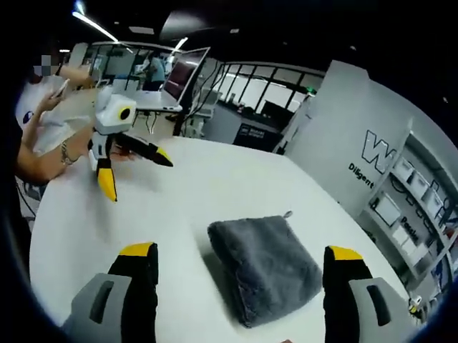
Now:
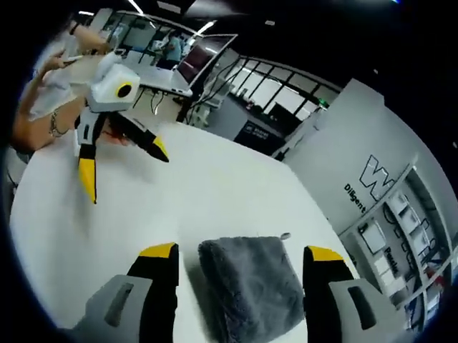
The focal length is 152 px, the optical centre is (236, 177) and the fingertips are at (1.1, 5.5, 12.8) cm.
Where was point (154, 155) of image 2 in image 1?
[159, 163]
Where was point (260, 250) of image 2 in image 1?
[265, 229]
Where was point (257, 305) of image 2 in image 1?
[269, 276]
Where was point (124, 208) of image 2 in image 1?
[140, 212]
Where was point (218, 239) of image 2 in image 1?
[223, 221]
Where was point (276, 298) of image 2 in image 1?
[287, 270]
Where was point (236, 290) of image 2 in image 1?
[244, 261]
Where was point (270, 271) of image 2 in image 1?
[277, 246]
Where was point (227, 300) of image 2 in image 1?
[239, 272]
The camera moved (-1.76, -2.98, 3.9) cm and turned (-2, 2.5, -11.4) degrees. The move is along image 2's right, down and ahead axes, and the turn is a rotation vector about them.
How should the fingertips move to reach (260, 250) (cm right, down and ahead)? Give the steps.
Match in image 1: (265, 229)
Lens distortion: too large to triangulate
Depth ≈ 22.8 cm
Right of the camera ≈ 3.9 cm
Down from the camera ≈ 12.0 cm
Offset = (right, down, depth) − fingertips = (3.9, 12.0, 22.8) − (1.1, 5.5, 12.8) = (2.8, 6.5, 10.0) cm
Would closing now pinch that exact spot? no
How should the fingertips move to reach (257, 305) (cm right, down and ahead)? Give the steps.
Match in image 1: (269, 276)
Lens distortion: too large to triangulate
Depth ≈ 14.4 cm
Right of the camera ≈ 2.7 cm
Down from the camera ≈ 16.7 cm
Offset = (right, down, depth) − fingertips = (2.7, 16.7, 14.4) − (1.1, 5.5, 12.8) = (1.6, 11.2, 1.6) cm
Would closing now pinch that exact spot? no
